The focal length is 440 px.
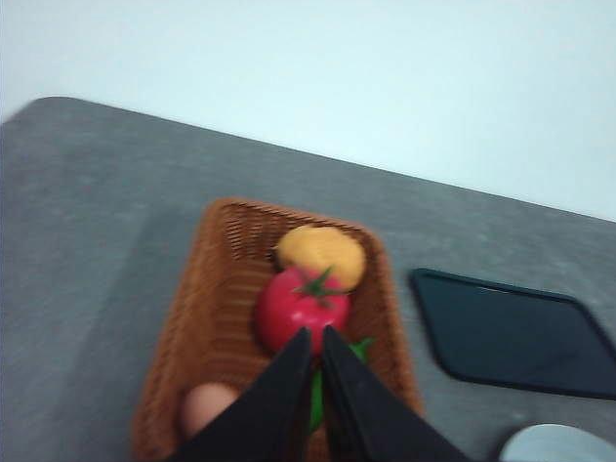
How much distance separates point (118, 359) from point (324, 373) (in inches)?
12.02

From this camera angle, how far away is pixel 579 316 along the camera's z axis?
59.1 cm

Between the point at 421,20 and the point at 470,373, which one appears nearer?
the point at 470,373

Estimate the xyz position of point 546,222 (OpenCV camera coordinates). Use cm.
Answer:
(44.2, -1.6, 81.9)

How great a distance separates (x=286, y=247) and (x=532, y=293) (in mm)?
368

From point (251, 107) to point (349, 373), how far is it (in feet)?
2.197

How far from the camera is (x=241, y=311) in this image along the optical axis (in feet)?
1.390

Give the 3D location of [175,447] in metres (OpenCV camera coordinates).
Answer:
(-0.079, 0.129, 0.266)

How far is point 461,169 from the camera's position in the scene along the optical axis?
818 millimetres

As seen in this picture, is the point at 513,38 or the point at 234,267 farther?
the point at 513,38

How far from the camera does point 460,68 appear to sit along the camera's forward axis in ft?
2.282

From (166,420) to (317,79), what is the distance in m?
0.553

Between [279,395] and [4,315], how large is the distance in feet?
1.210

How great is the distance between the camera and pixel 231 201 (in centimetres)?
46.9

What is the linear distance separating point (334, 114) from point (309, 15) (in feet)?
0.511

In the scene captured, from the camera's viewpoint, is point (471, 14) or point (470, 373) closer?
point (470, 373)

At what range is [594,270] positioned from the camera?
721 mm

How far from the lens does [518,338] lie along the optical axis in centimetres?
51.8

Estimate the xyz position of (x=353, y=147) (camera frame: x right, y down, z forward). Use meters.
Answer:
(0.080, -0.145, 0.772)

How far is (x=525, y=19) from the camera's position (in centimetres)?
65.4

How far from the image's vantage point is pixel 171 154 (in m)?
0.635

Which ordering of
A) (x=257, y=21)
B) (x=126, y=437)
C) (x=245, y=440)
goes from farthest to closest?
(x=257, y=21), (x=126, y=437), (x=245, y=440)

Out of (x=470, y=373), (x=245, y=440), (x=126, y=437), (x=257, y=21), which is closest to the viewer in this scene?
(x=245, y=440)
